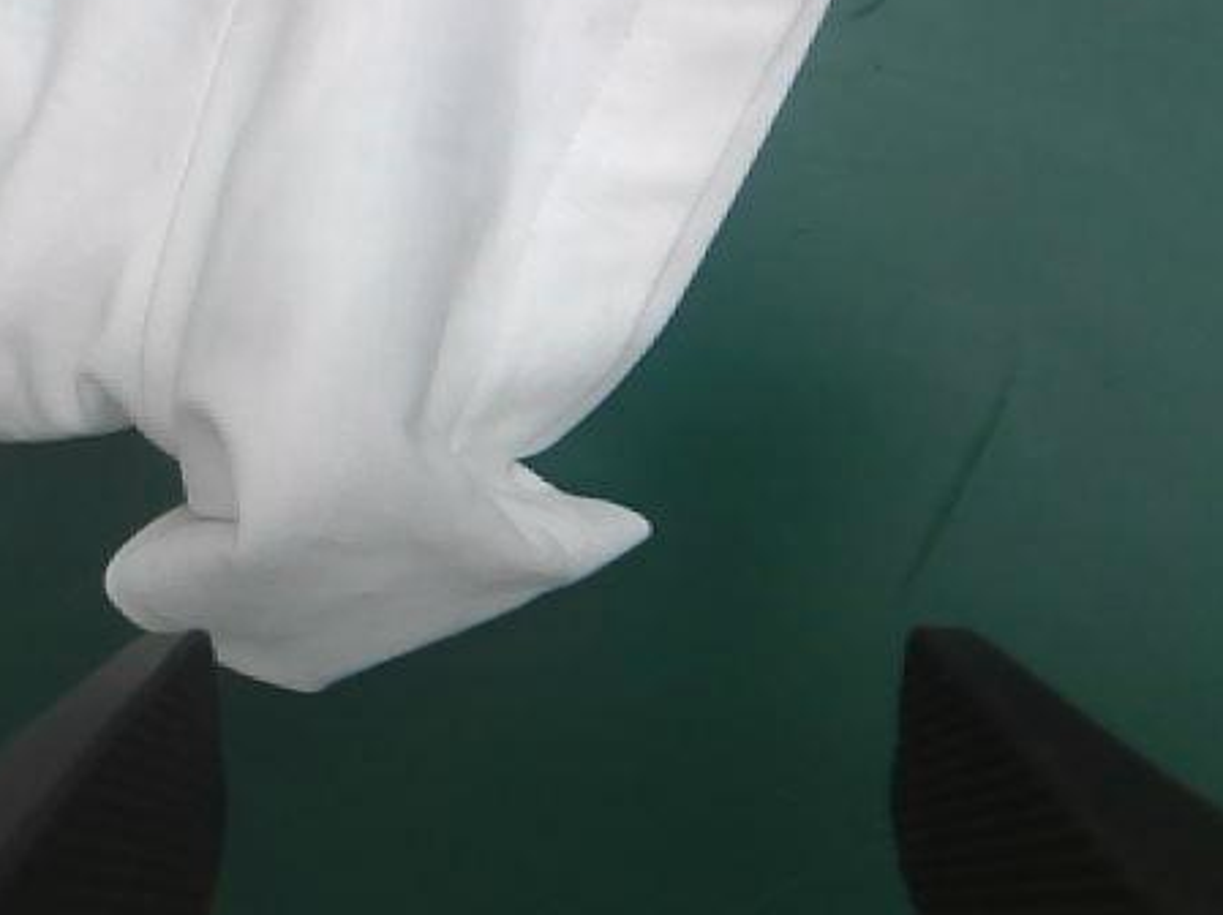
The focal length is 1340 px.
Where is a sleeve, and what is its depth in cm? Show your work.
Location: (532, 1)
Edges: (205, 113), (685, 284)
Apparent size = √((685 − 205)² + (284 − 113)²) = 510 px
Real size ≈ 8.5 cm
Depth = focal length × real size ÷ apparent size = 1340 × 8.5 ÷ 510 = 22.3 cm
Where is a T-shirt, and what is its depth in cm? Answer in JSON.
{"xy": [298, 129], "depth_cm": 21.2}
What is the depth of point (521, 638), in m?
0.237
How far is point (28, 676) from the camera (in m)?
0.245
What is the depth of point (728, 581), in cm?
23.3
